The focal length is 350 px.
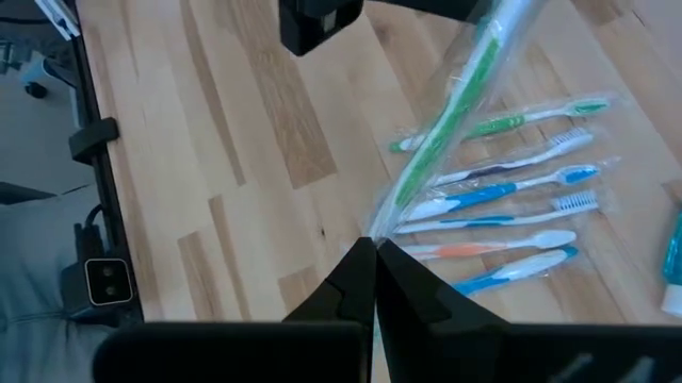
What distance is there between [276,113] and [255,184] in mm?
77

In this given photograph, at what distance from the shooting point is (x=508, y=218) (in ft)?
0.961

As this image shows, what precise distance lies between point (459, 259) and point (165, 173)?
1.005 feet

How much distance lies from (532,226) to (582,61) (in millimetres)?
159

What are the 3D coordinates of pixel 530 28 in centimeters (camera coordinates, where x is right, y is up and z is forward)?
(17.8, 15.5, 32.4)

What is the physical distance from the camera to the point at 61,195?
2.154 feet

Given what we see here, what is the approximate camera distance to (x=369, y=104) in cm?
34.0

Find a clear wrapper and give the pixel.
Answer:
(448, 117)

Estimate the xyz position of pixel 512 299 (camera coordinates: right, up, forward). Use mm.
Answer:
(140, -88, 284)

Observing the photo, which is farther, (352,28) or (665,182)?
(352,28)

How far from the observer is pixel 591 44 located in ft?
1.021

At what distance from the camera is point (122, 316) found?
0.337 m

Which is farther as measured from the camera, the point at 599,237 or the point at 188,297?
the point at 188,297

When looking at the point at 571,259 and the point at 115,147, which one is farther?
the point at 115,147

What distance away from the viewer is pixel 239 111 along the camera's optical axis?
1.199ft

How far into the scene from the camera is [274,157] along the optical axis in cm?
34.8

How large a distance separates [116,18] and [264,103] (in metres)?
0.239

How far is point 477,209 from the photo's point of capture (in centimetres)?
30.1
